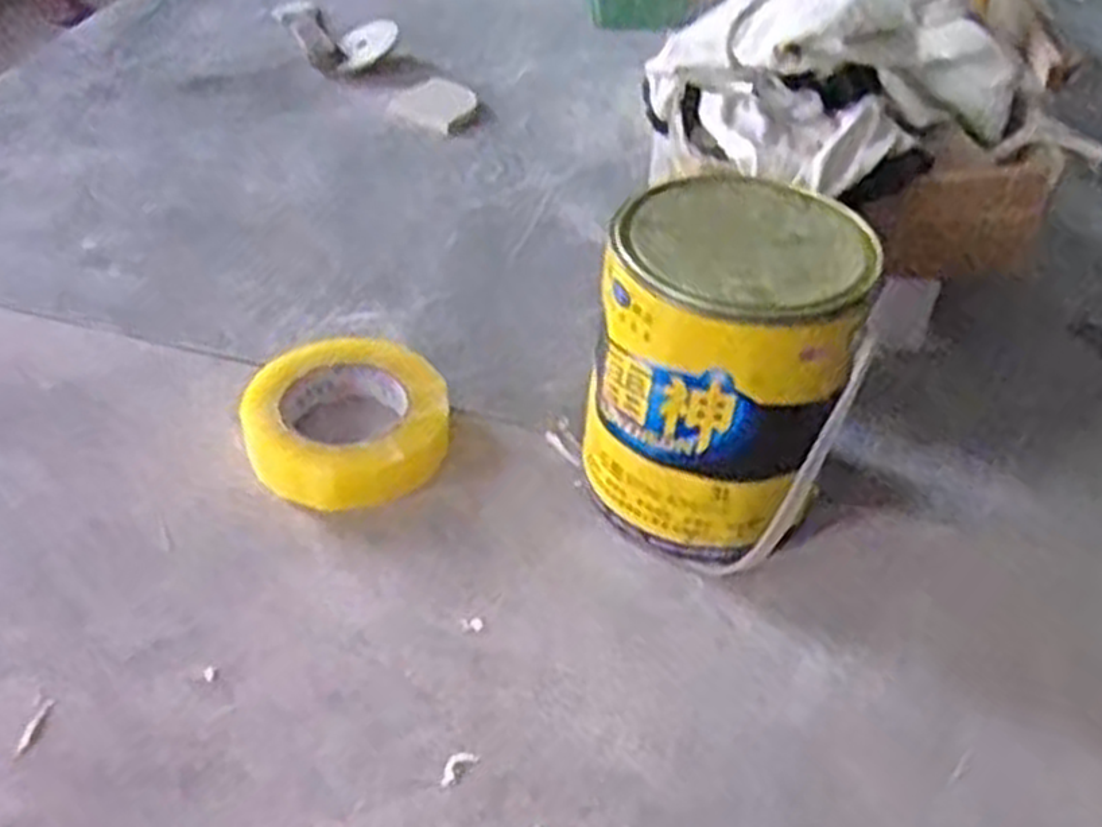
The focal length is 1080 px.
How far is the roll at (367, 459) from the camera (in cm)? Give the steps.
Edges: (238, 421), (451, 421)
Physical size ≈ 13.5 cm
Size in pixels = 451 - 238 = 213 px
Distance = focal length * physical size / size in pixels = 1080 * 13.5 / 213 = 68.5 cm
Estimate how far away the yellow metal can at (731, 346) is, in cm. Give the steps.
Edges: (769, 179), (655, 548)
Physical size ≈ 22.1 cm
Size in pixels = sqrt((769 - 655)^2 + (548 - 179)^2) = 386 px
Distance = focal length * physical size / size in pixels = 1080 * 22.1 / 386 = 61.8 cm
